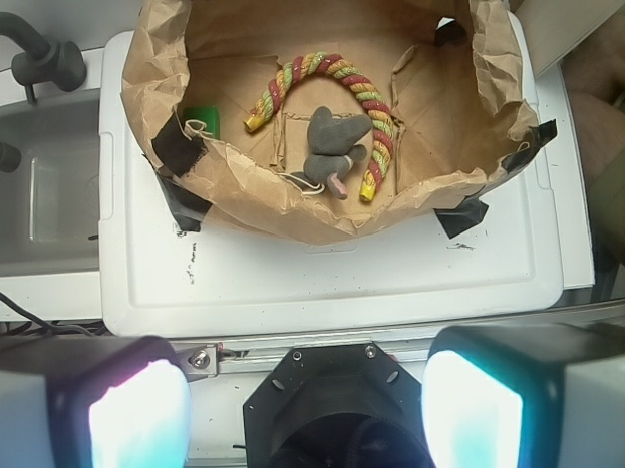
Has the point at (382, 99) got more than 9 inches of space between it and the camera? Answer yes or no.
Yes
What distance separates the point at (520, 98) from the point at (325, 104) (inches)?
Approx. 6.4 inches
For this image, determine the depth of the point at (325, 104). In inches, please.
Approx. 12.1 inches
Can you tell how far the point at (114, 131) is from the camera (inches)?
Approx. 11.7 inches
what's the real distance the point at (114, 131) to the point at (232, 304)
In inches, please.
Approx. 7.7 inches
